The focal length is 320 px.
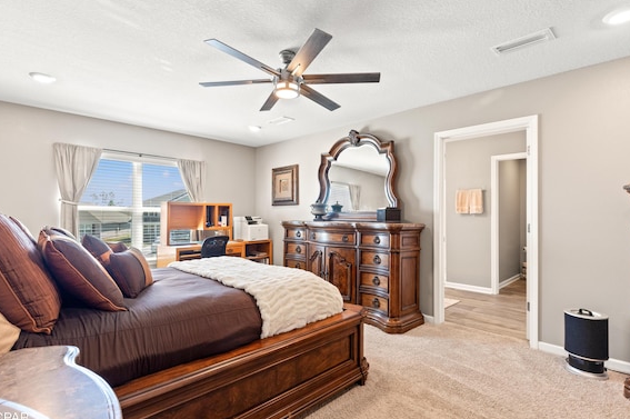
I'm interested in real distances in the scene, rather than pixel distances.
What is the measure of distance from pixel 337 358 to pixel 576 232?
2387mm

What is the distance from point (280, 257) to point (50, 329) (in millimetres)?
4455

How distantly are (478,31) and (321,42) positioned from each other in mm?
1201

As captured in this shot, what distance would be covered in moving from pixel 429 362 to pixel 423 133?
8.13ft

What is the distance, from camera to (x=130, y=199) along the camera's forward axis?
464 centimetres

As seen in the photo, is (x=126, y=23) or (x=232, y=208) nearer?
(x=126, y=23)

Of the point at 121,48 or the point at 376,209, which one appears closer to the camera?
the point at 121,48

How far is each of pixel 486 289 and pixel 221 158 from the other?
4957 millimetres

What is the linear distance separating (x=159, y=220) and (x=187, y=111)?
187 centimetres

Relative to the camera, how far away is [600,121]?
9.19 ft

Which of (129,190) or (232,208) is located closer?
(129,190)

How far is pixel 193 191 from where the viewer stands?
17.1 ft

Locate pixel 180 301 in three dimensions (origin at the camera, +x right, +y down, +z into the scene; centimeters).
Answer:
(-72, 49, 171)

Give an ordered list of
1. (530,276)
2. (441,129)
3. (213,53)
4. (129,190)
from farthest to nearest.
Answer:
(129,190) → (441,129) → (530,276) → (213,53)

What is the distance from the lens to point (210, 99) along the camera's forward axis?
355cm

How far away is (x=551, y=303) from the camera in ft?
10.0

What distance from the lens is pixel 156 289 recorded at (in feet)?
6.45

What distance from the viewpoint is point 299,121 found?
4460mm

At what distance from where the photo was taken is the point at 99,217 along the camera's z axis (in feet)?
14.3

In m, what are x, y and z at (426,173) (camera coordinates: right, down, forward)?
(1.31, -0.43, 3.87)

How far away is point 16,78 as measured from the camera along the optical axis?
2955 millimetres

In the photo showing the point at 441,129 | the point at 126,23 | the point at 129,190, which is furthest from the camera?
the point at 129,190

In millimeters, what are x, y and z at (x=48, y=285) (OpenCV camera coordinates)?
(-1159, 327, 1379)
